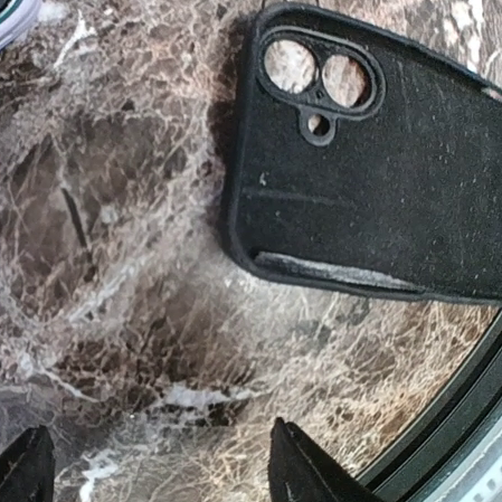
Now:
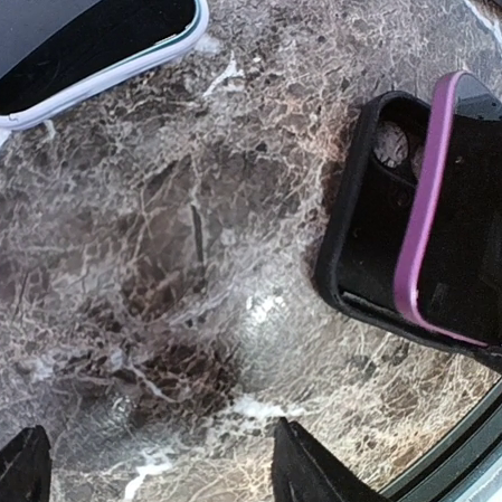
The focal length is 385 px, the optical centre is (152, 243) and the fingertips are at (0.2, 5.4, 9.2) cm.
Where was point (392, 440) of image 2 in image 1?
[373, 407]
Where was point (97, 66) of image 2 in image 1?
out of view
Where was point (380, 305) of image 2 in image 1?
[314, 260]
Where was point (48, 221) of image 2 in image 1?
out of view
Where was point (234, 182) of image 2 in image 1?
[103, 152]
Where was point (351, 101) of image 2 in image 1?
[232, 28]
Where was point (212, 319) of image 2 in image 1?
[114, 307]
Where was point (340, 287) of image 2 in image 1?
[251, 249]
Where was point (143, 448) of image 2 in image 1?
[82, 452]
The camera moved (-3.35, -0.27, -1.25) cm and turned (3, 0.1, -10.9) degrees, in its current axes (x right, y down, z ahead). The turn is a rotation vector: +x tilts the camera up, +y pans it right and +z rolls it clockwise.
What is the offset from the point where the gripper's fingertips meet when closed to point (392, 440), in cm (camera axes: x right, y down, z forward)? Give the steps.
In image 1: (373, 407)
Lens distortion: too large to triangulate
Estimated depth ≈ 12.3 cm
Right of the camera ≈ 9.9 cm
Down from the camera ≈ 8.2 cm
From the fingertips = (right, down, depth) - fingertips = (9.9, 8.2, 12.3) - (0.2, 5.4, 9.2) = (9.7, 2.8, 3.1) cm
Between the fingers? no
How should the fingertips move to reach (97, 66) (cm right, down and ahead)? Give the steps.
In image 1: out of view, so can't triangulate
Estimated depth ≈ 9.8 cm
Right of the camera ≈ -1.5 cm
Down from the camera ≈ -4.9 cm
From the fingertips = (right, down, depth) - fingertips = (-1.5, -4.9, 9.8) - (0.2, 5.4, 9.2) = (-1.7, -10.3, 0.6) cm
Between the fingers? no
